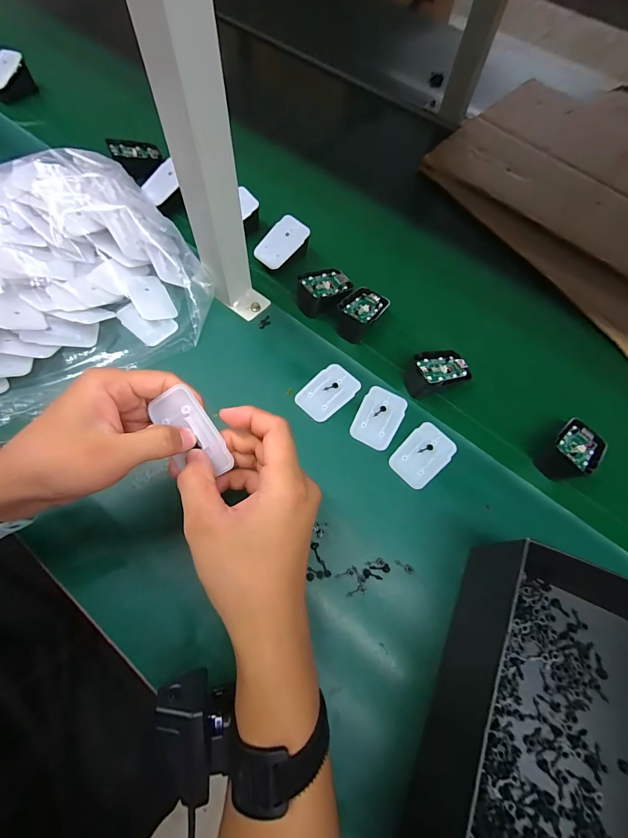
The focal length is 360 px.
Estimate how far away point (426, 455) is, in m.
0.361
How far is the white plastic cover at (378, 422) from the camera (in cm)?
37.9
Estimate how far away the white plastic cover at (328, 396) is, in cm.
38.6
